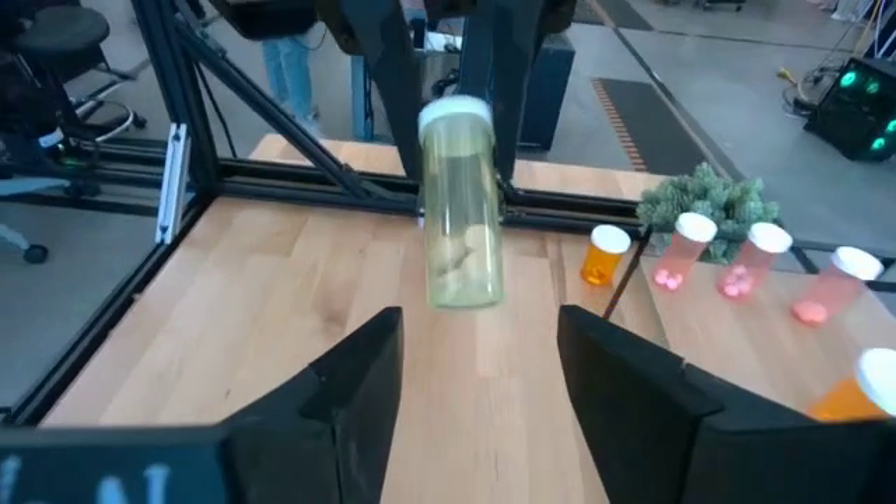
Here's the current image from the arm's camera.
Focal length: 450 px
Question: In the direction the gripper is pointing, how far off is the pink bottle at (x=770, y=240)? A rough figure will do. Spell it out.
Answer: twenty-one centimetres

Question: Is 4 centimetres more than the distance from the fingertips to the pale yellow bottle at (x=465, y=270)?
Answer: yes

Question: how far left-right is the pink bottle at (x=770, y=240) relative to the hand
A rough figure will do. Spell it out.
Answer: right: twenty-two centimetres

